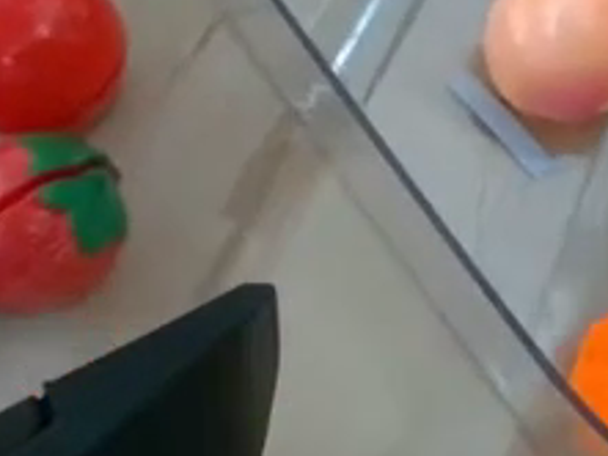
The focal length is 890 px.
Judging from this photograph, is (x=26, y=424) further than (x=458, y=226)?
No

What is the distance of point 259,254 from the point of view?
0.918 feet

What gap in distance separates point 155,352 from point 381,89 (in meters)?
0.217

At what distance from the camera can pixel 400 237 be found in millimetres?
282

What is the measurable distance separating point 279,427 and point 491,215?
0.092 metres

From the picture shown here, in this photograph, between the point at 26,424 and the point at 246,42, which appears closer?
the point at 26,424

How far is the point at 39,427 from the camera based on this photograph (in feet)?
0.245

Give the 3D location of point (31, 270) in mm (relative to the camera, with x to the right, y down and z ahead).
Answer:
(-67, 10, 245)

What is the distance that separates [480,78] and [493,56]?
0.070 feet

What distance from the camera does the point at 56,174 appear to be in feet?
0.801

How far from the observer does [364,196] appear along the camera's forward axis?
0.936 ft

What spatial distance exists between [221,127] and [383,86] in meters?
0.054

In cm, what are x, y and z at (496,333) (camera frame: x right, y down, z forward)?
(6.0, 3.3, 27.4)

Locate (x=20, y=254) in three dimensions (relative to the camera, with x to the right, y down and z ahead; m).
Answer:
(-0.069, 0.006, 0.242)

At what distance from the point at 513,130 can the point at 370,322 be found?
8.0 cm

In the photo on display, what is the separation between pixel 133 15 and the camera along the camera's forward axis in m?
0.300

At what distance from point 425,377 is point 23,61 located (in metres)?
0.144

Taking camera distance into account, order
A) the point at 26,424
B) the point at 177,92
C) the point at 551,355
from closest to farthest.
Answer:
the point at 26,424, the point at 551,355, the point at 177,92

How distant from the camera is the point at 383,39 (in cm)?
30.0

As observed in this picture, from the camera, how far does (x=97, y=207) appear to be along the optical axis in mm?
249

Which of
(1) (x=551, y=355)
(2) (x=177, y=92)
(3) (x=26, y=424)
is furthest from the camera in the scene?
(2) (x=177, y=92)

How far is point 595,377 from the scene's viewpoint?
0.241 metres
